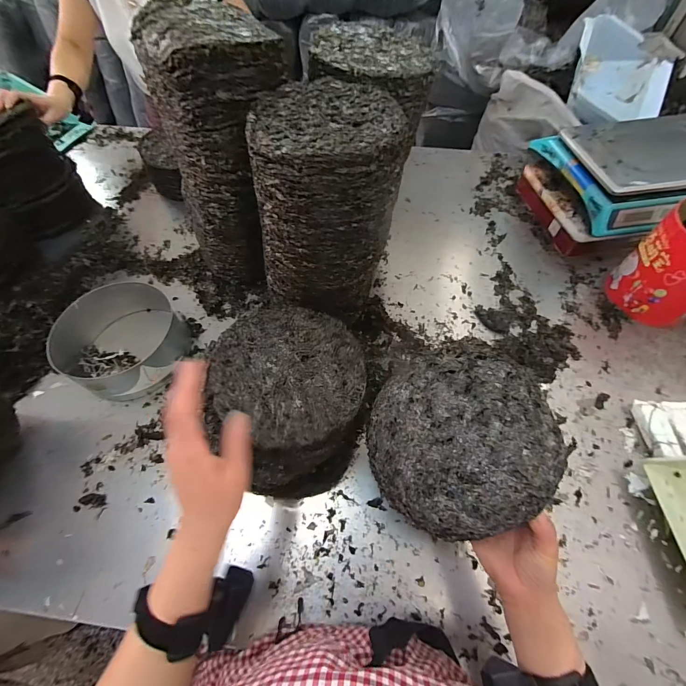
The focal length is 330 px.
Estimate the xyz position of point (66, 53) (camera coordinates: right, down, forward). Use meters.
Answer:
(-0.696, -0.730, 0.844)

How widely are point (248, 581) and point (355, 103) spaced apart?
57.3cm

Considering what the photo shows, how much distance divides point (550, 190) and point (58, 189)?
1.16 m

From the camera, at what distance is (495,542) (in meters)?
0.38

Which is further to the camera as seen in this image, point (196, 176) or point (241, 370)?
point (196, 176)

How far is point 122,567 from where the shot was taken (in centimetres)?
48.0

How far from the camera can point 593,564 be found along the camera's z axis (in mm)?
475

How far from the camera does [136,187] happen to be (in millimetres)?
909

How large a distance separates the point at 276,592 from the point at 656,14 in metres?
1.74

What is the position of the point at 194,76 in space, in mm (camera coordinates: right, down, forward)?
(-183, -329, 413)

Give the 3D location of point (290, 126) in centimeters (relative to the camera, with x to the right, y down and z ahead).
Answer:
(-6.3, -26.2, 40.5)

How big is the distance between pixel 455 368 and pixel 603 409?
1.284 feet

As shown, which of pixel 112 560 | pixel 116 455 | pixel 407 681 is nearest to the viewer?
pixel 407 681

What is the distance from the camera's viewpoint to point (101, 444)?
0.56 metres

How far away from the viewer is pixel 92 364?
0.62 m

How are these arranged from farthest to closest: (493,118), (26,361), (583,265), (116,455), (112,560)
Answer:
(493,118) > (583,265) > (26,361) > (116,455) > (112,560)

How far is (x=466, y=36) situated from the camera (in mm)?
1061

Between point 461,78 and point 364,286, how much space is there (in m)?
1.10

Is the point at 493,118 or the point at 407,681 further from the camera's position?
the point at 493,118

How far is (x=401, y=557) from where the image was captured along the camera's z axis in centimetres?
47.9

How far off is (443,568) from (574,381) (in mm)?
407

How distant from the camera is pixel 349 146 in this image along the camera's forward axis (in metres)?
0.36

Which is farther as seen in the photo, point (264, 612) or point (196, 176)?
point (196, 176)
